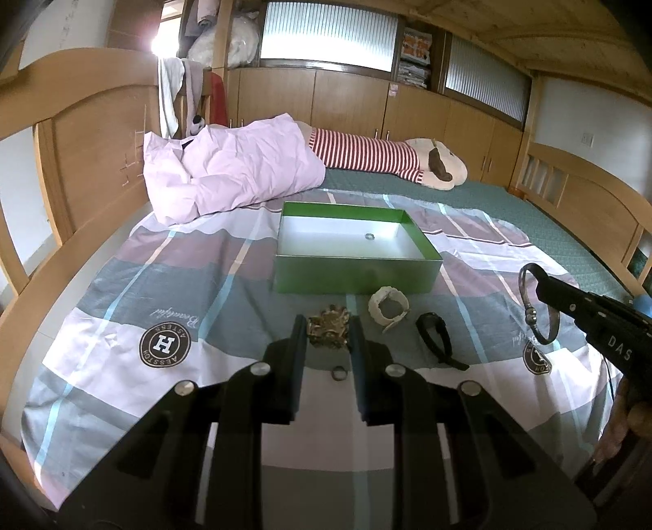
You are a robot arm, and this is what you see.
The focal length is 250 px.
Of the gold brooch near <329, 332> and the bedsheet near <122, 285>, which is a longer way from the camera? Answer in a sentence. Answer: The bedsheet is further.
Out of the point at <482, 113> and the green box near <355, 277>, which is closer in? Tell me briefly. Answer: The green box near <355, 277>, I think.
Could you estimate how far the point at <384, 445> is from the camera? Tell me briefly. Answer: Looks like 20.9 centimeters.
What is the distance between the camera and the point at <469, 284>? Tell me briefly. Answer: About 45.1 centimeters from the camera.
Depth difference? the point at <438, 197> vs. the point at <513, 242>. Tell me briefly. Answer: 24.2 centimeters behind.
